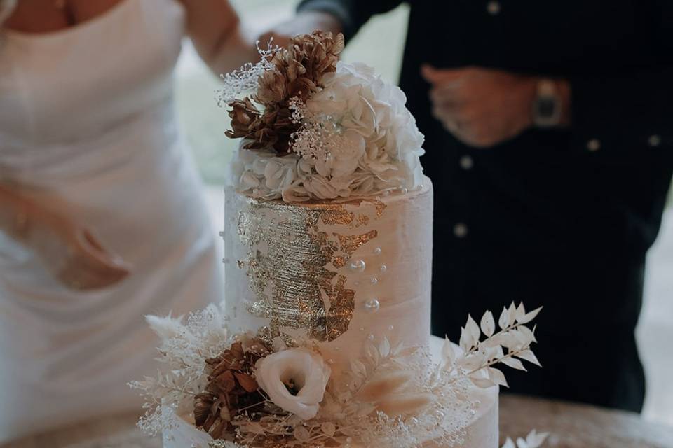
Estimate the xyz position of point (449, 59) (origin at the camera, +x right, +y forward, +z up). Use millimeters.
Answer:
(257, 1690, 375)

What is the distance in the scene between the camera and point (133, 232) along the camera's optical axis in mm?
1696

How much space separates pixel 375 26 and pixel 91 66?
2.02 meters

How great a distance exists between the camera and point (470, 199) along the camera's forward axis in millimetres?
1680

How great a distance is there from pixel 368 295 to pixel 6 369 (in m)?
1.19

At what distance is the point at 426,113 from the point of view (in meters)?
1.76

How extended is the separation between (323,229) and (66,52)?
1.04 m

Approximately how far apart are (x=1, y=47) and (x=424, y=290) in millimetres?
1110

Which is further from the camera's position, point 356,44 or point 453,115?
point 356,44

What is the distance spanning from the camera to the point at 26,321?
163 cm

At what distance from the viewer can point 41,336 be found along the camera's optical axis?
5.41ft

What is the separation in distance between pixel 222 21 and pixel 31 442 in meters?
0.96

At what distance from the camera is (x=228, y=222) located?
0.80 metres

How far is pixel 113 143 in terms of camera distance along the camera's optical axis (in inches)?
65.0

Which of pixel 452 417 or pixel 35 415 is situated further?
pixel 35 415

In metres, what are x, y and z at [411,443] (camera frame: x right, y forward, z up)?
(0.07, 0.72, -0.21)

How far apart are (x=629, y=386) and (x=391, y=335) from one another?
3.71 ft

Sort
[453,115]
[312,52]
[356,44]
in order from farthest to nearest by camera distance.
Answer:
[356,44]
[453,115]
[312,52]

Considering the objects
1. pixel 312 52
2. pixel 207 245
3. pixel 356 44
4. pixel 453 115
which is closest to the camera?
pixel 312 52

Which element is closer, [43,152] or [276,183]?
[276,183]

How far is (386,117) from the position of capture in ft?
2.39

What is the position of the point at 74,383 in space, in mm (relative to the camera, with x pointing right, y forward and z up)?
(-599, 1695, -366)

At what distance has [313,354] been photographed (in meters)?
0.73
